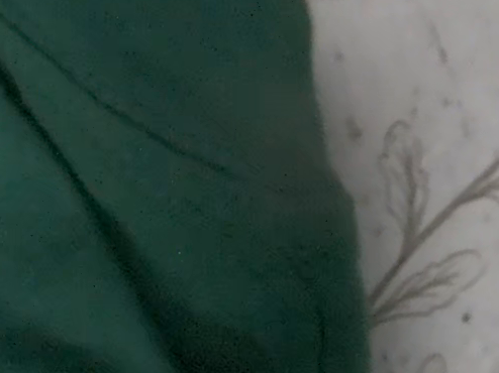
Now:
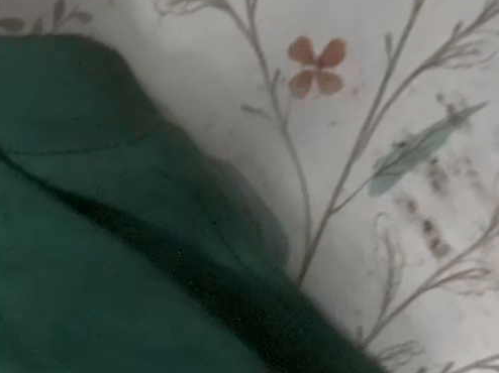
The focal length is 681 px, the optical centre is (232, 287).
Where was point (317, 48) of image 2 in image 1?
out of view
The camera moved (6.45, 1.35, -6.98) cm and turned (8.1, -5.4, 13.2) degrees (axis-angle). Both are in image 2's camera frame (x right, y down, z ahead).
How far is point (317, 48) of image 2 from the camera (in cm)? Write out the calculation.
In image 1: out of view, so can't triangulate
Depth by eye ≈ 15.3 cm
